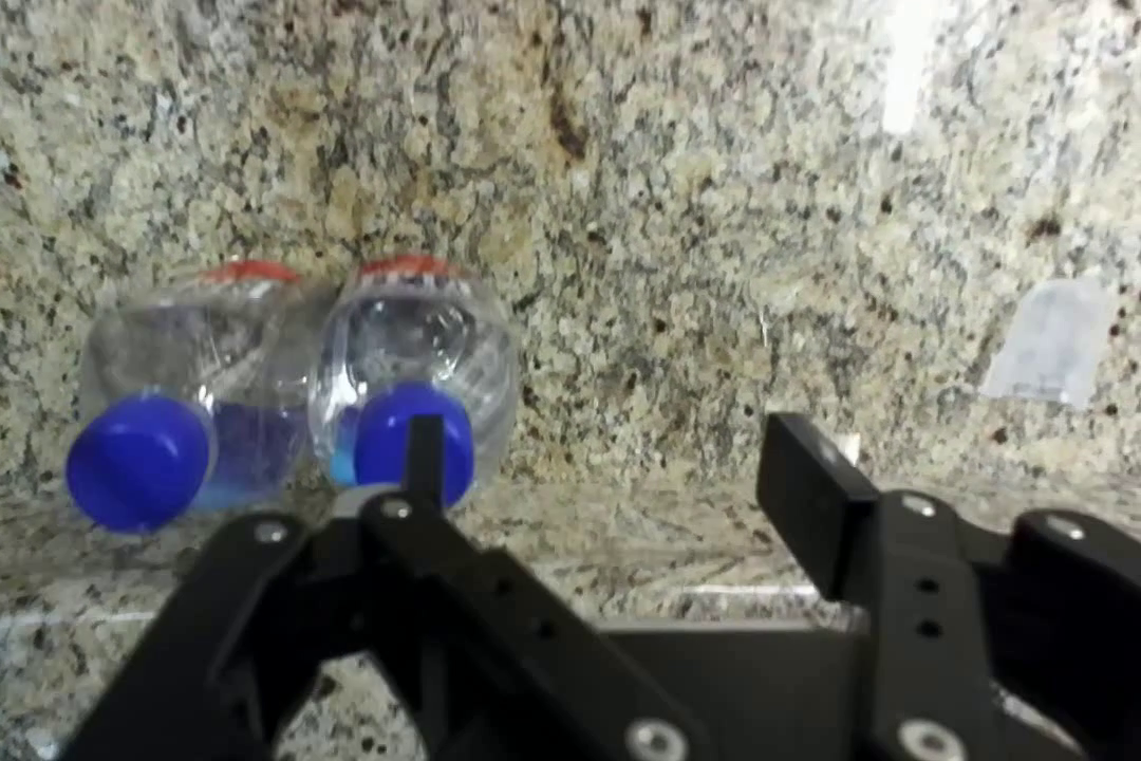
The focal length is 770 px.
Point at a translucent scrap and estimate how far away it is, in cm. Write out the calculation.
Location: (1052, 345)
Edge pixels: (1034, 399), (1066, 278)
Size in pixels = sqrt((1066 - 1034)^2 + (399 - 278)^2) = 125 px
Real size: about 6.2 cm
Depth = focal length * real size / size in pixels = 770 * 6.2 / 125 = 38.2 cm
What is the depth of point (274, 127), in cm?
33.4
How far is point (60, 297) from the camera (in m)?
0.347
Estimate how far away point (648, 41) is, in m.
0.336
